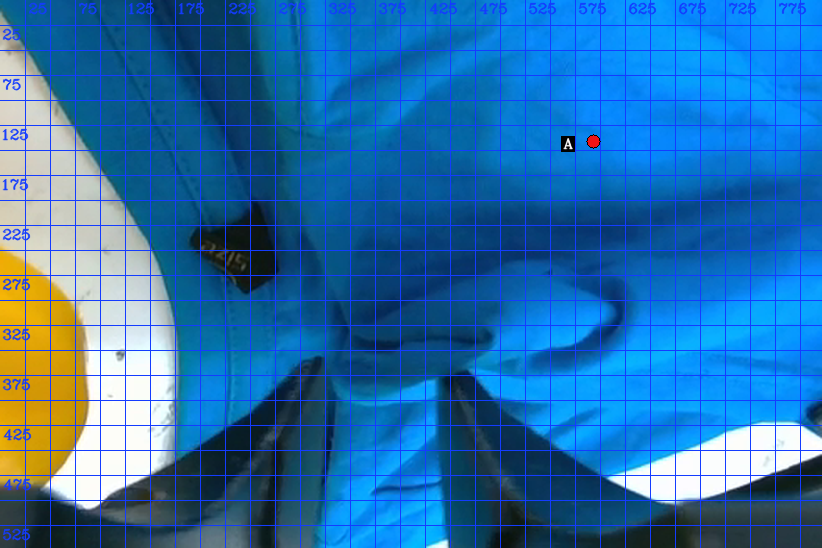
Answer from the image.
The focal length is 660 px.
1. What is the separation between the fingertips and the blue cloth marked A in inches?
approx. 2.8 in
